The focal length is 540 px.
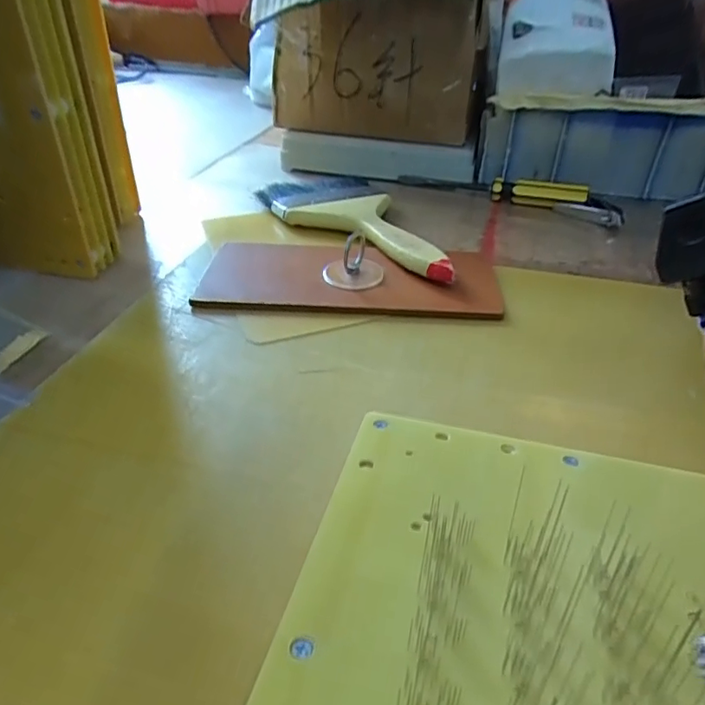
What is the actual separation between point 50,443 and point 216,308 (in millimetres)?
122

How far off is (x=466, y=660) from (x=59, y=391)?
0.229 metres

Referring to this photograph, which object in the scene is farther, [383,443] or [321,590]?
[383,443]

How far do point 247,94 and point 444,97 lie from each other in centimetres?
38.8

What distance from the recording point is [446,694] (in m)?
0.120

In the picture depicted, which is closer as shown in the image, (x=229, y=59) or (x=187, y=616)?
(x=187, y=616)

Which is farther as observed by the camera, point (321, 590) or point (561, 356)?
point (561, 356)

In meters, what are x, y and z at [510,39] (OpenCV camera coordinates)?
(0.133, -0.263, 0.455)

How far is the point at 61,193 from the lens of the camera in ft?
1.114

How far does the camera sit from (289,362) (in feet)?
0.969

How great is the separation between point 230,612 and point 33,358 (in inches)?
7.76

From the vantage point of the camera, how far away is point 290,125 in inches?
21.66

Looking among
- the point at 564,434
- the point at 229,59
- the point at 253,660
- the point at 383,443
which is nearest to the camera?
the point at 253,660

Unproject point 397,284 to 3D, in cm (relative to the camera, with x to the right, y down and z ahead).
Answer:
(2.9, -4.4, 35.2)

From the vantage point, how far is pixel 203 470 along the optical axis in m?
0.234

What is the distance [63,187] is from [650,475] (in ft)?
1.153

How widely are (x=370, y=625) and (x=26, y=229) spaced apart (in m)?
0.354

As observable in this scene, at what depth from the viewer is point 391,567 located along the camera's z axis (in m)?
0.151

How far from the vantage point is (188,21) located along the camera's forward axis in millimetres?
919

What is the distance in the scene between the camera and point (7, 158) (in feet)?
1.108

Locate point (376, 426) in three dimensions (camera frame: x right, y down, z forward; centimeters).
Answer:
(0.9, 2.8, 20.6)

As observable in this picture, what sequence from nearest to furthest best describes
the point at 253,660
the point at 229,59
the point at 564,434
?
the point at 253,660 → the point at 564,434 → the point at 229,59

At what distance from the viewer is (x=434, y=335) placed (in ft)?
1.037
